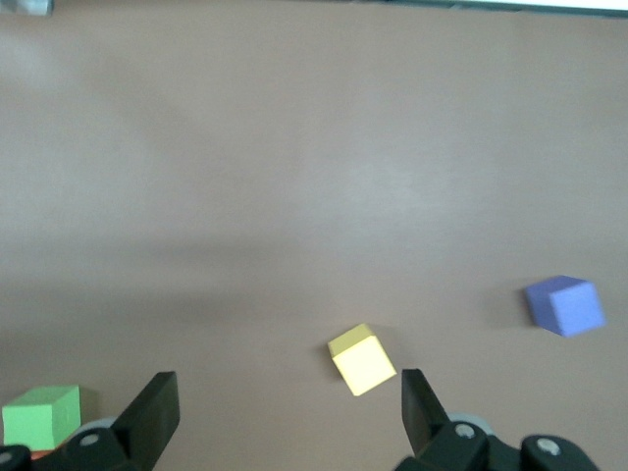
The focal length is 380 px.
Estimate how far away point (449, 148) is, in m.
0.540
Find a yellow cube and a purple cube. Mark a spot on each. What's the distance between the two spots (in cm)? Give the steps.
Yellow cube: pixel (362, 360), depth ≈ 48.9 cm
Purple cube: pixel (564, 305), depth ≈ 49.8 cm
Difference in the image plane ≈ 27.8 cm
Depth difference = 49.8 - 48.9 = 0.9 cm
Total distance = √(difference in the image plane² + depth difference²) = √(27.8² + 0.9²) = 27.8 cm
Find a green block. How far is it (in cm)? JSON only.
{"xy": [42, 417], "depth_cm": 47.6}
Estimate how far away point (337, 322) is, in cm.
54.7
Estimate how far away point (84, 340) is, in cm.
53.6
